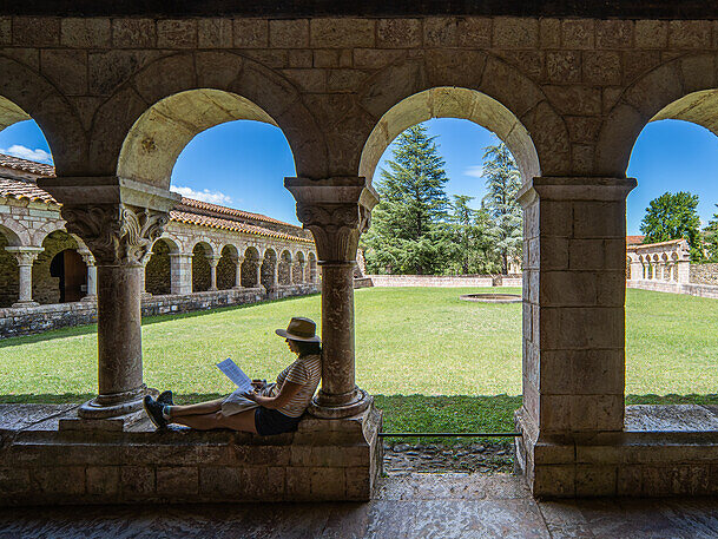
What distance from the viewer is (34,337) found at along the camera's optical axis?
10246 millimetres

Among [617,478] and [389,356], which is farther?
[389,356]

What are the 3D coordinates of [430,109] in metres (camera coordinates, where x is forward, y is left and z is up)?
(3.56, -0.62, 1.29)

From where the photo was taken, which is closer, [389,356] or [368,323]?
[389,356]

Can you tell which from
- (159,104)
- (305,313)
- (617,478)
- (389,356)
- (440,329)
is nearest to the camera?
(617,478)

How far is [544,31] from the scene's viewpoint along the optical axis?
2729mm

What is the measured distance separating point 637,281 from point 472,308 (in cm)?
1712

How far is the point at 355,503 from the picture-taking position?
121 inches

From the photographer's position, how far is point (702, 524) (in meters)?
2.34

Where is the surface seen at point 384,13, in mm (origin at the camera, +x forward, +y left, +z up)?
(2975, -211, 1694)

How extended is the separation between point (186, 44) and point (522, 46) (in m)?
2.23

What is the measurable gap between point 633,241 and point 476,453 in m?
42.2

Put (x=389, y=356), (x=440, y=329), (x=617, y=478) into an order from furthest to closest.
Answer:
(x=440, y=329), (x=389, y=356), (x=617, y=478)

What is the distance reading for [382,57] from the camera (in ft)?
9.85

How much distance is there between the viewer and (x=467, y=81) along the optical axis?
9.41 feet

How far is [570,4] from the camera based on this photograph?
8.81 feet

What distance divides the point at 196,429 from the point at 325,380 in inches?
35.7

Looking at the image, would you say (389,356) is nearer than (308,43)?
No

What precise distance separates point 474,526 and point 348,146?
8.20 feet

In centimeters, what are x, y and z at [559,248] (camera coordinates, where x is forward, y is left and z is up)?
(277, -135, 14)

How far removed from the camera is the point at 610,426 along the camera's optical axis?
2.72 metres

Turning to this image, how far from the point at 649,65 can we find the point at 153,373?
658 cm

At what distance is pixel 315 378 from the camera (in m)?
3.18
